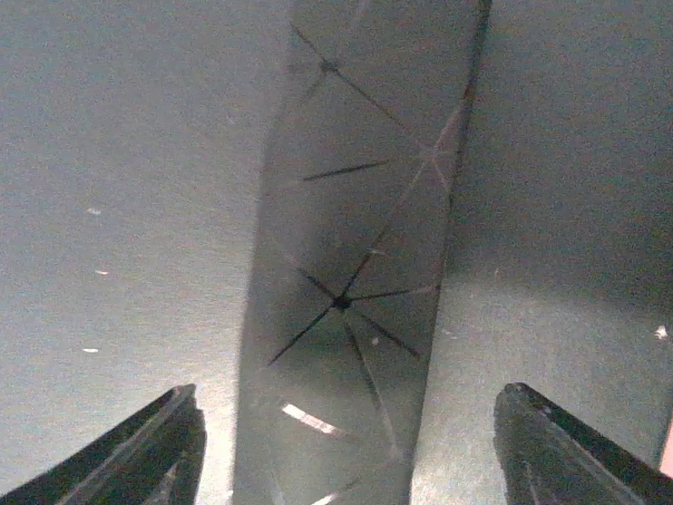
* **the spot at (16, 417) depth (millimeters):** 183
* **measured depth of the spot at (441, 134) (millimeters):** 100
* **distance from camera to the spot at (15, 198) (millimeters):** 173
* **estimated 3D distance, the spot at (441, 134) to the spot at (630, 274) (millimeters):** 73
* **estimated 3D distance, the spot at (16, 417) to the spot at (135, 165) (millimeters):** 122
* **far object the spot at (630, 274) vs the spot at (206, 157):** spot at (206, 157)
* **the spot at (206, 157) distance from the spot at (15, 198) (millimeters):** 87
